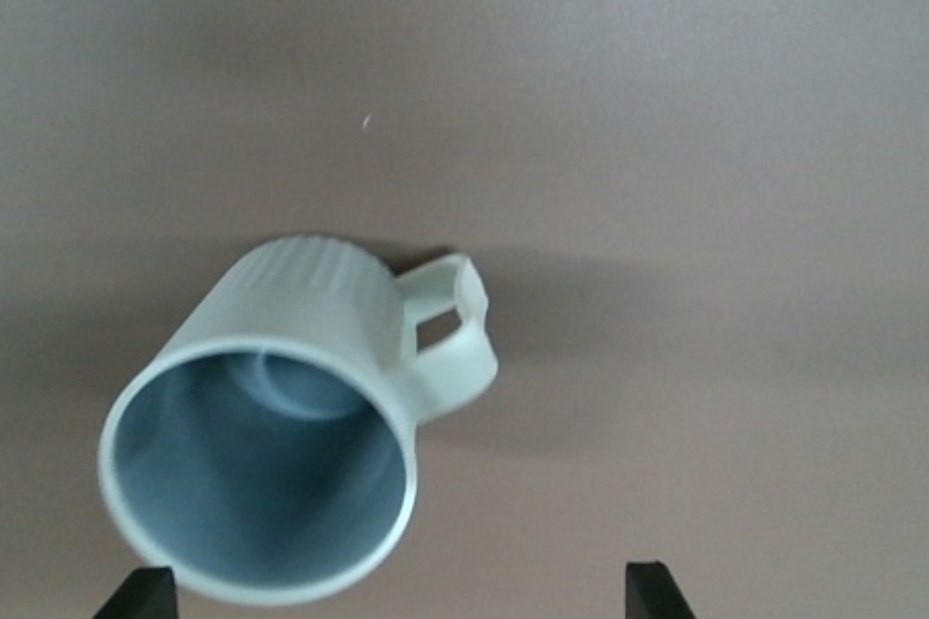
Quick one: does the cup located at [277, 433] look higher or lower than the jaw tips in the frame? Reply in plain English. In the frame, the cup located at [277, 433] appears higher than the jaw tips.
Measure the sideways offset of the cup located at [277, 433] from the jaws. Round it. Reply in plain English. Around 0.05 m to the left.
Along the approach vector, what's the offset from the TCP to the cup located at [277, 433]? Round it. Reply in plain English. Approximately 0.13 m.
